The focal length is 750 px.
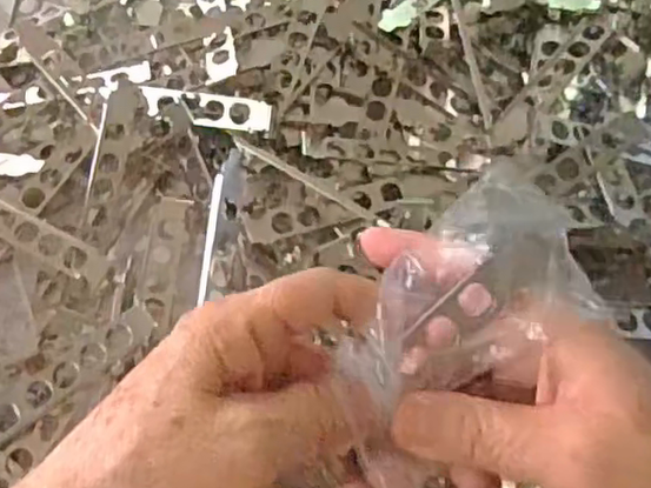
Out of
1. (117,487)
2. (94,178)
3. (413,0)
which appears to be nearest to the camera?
(117,487)

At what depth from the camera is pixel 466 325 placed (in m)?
0.31

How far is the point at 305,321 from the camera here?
293 millimetres

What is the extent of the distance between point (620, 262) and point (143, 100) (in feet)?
0.92

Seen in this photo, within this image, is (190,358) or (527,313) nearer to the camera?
(190,358)

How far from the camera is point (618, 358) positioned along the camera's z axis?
30.2 centimetres

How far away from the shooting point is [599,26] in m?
0.48

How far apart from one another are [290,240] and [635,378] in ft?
0.59

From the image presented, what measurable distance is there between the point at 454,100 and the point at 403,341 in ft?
0.71

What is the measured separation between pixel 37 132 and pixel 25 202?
5.9 centimetres

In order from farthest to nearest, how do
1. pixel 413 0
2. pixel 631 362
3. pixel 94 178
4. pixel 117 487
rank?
1. pixel 413 0
2. pixel 94 178
3. pixel 631 362
4. pixel 117 487

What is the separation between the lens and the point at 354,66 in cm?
45.8

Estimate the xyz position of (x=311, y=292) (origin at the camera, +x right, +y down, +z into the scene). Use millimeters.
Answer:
(-7, 17, 295)

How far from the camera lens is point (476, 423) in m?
0.30

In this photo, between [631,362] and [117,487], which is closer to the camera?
[117,487]

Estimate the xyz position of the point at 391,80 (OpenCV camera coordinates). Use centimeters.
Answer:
(4.0, -10.2, 46.3)

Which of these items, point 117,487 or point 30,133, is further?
point 30,133

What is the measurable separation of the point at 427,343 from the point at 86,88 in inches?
9.95

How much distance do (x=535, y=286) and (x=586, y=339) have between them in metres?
0.03

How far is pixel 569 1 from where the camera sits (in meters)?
0.49

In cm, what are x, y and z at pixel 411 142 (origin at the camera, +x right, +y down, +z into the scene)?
(5.0, -6.2, 45.2)

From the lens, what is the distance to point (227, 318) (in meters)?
0.28

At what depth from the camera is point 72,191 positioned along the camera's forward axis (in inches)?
16.20
